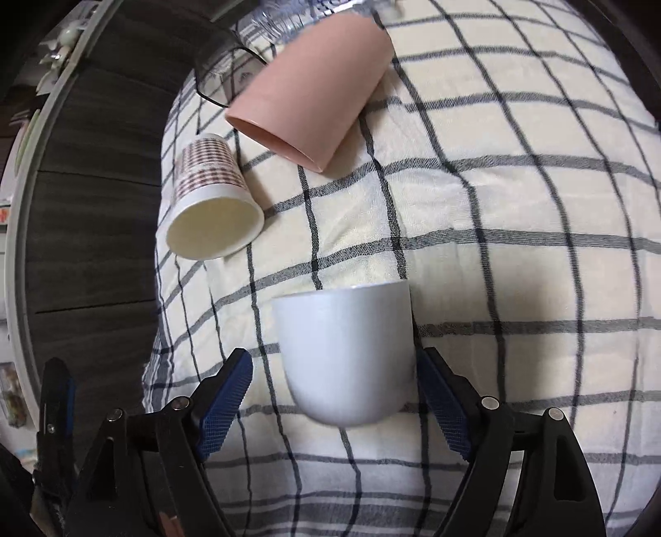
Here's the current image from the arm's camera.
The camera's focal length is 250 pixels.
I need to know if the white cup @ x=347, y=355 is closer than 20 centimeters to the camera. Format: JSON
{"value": true}
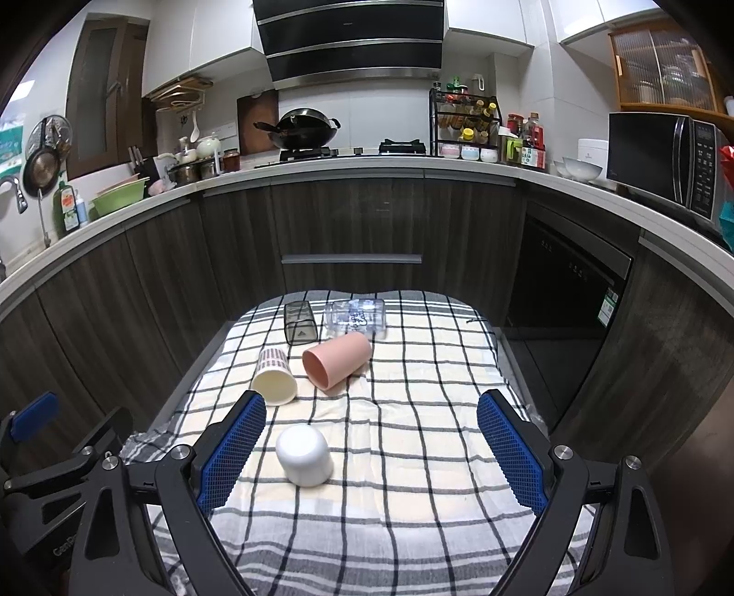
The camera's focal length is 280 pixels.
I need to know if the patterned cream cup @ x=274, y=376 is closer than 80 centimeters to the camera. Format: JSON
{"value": true}
